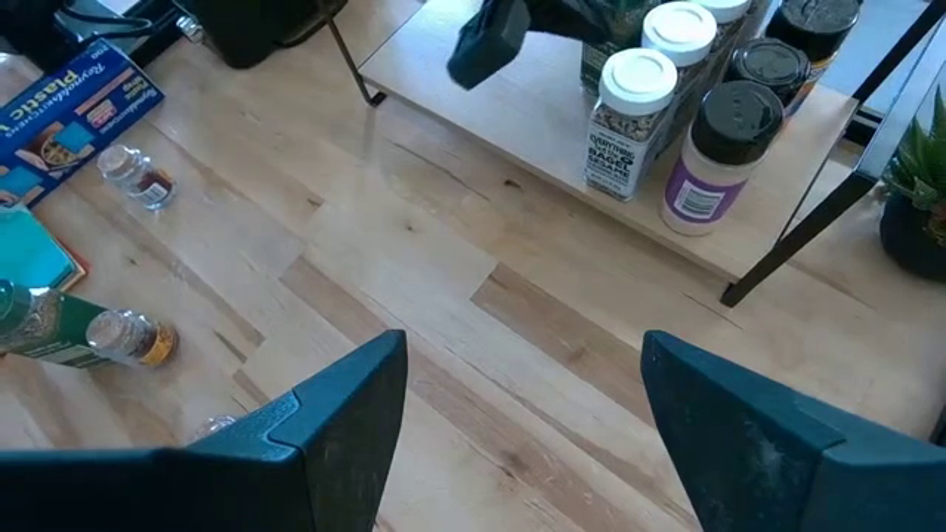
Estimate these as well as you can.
Could a parallel gripper set to 2.3 cm close around the small jar at (145, 183)? Yes or no? no
Tell me the distance from the camera to the green-lidded jar at (48, 316). Report lengths in cm. 36.0 cm
i need the depth for the small jar at (145, 183)
Report lengths in cm. 46.9 cm
